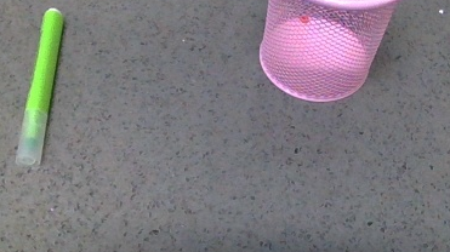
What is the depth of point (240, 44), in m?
0.37
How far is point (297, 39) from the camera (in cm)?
29.9
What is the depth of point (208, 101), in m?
0.34
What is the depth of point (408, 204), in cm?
29.1
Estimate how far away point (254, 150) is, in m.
0.31
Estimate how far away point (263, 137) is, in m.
0.32
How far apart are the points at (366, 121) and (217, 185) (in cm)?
11.5
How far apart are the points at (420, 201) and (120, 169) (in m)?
0.19
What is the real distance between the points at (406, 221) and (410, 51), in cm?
14.0
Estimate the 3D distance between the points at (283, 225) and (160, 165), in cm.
8.5
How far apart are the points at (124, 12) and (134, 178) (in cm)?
15.0
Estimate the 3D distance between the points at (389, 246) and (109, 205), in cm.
16.8
